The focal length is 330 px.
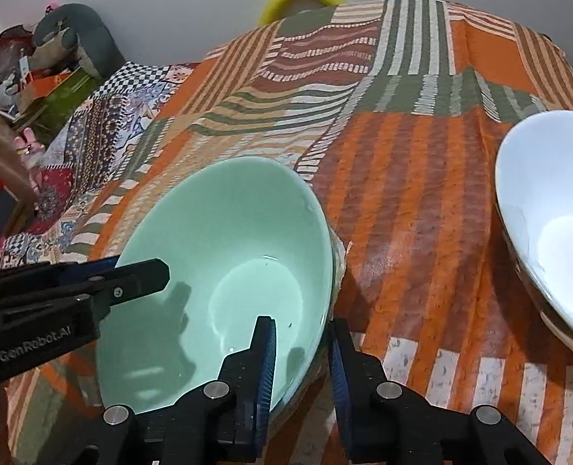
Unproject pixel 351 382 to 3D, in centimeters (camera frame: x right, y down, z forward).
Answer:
(1.7, 4.0, 7.9)

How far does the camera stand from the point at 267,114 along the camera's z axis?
1.161ft

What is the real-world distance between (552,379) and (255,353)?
135 millimetres

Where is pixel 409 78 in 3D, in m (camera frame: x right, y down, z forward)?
(0.132, -0.171, 0.312)

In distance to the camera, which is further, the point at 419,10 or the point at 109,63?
the point at 109,63

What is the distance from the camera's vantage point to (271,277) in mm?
156

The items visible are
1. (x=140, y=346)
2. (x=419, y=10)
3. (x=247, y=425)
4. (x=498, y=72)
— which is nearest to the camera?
(x=247, y=425)

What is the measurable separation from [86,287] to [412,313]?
0.462 ft

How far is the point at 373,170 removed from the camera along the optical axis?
0.198 metres

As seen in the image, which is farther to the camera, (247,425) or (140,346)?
(140,346)

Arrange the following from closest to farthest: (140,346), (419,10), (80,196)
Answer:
(140,346), (419,10), (80,196)

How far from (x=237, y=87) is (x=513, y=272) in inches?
18.16

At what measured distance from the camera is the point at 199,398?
7.2 centimetres

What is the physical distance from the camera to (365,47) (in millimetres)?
388

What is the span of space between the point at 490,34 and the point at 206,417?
21.89 inches

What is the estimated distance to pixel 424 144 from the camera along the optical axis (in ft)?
0.635

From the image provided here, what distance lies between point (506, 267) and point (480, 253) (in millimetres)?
17

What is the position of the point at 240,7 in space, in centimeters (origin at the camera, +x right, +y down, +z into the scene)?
(-19.6, -92.3, 109.4)

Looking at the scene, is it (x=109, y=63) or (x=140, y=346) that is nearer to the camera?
(x=140, y=346)

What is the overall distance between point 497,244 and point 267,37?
0.546 m

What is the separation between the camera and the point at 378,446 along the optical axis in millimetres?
60

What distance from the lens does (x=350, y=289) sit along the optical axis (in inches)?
6.03

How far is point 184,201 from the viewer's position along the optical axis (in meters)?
0.166
